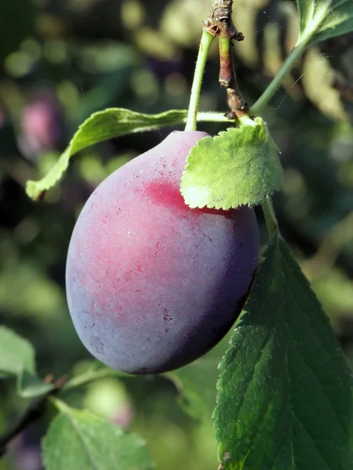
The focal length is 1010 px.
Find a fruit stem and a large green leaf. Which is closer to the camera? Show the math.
Fruit stem: pixel (198, 80), depth ≈ 18.4 cm
Large green leaf: pixel (101, 133), depth ≈ 20.6 cm
Depths: 18.4 < 20.6
Answer: fruit stem
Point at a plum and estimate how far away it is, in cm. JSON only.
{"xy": [158, 265], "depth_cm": 17.9}
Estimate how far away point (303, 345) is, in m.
0.20
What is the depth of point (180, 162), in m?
0.19
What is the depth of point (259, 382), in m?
0.19
